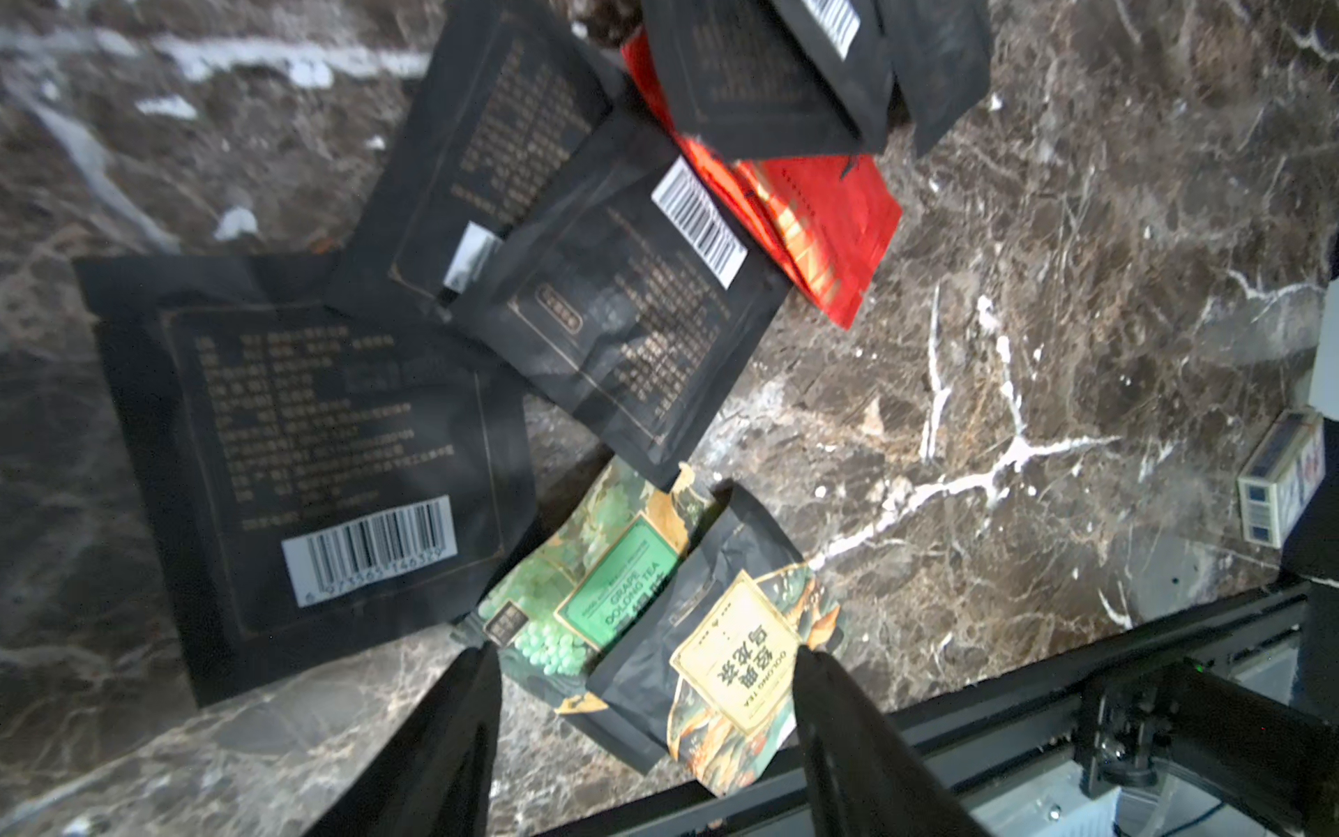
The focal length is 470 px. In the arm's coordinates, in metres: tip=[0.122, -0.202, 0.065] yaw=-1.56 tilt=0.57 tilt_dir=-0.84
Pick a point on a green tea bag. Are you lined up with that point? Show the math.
Green tea bag: pixel (579, 601)
Where the gripper would land: (586, 571)
Offset right in the image: about -0.002 m
Offset up in the image: about -0.008 m
Image right, in the arm's axes = (cos(yaw), sin(yaw)) = (cos(-1.56), sin(-1.56)) = (0.011, -1.000)
Image up, in the arm's axes = (-sin(yaw), cos(yaw)) = (1.000, 0.011)
Move = offset right * image right + offset up * image up = -0.002 * (0.011, -1.000) + (-0.008) * (1.000, 0.011) = (-0.008, 0.002) m
New position = tip + move = (0.122, -0.202) + (-0.008, 0.002) = (0.114, -0.200) m
Distance to move = sqrt((-0.008)^2 + 0.002^2) = 0.008 m
Lined up (within 0.02 m)? 0.008 < 0.02, so yes
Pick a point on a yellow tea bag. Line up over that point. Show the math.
Yellow tea bag: pixel (732, 667)
Where the gripper would land: (586, 571)
Offset right in the image: about 0.051 m
Offset up in the image: about -0.041 m
Image right, in the arm's axes = (cos(yaw), sin(yaw)) = (cos(-1.56), sin(-1.56)) = (0.011, -1.000)
Image up, in the arm's axes = (-sin(yaw), cos(yaw)) = (1.000, 0.011)
Move = offset right * image right + offset up * image up = 0.051 * (0.011, -1.000) + (-0.041) * (1.000, 0.011) = (-0.040, -0.051) m
New position = tip + move = (0.122, -0.202) + (-0.040, -0.051) = (0.082, -0.253) m
Distance to move = sqrt((-0.040)^2 + (-0.051)^2) = 0.065 m
Lined up already (within 0.02 m)? 0.065 >= 0.02, so no
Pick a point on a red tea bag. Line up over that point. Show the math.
Red tea bag: pixel (805, 224)
Where the gripper would land: (586, 571)
Offset right in the image: about 0.068 m
Offset up in the image: about 0.098 m
Image right, in the arm's axes = (cos(yaw), sin(yaw)) = (cos(-1.56), sin(-1.56)) = (0.011, -1.000)
Image up, in the arm's axes = (-sin(yaw), cos(yaw)) = (1.000, 0.011)
Move = offset right * image right + offset up * image up = 0.068 * (0.011, -1.000) + 0.098 * (1.000, 0.011) = (0.099, -0.067) m
New position = tip + move = (0.122, -0.202) + (0.099, -0.067) = (0.221, -0.269) m
Distance to move = sqrt(0.099^2 + (-0.067)^2) = 0.120 m
Lined up already (within 0.02 m)? 0.120 >= 0.02, so no
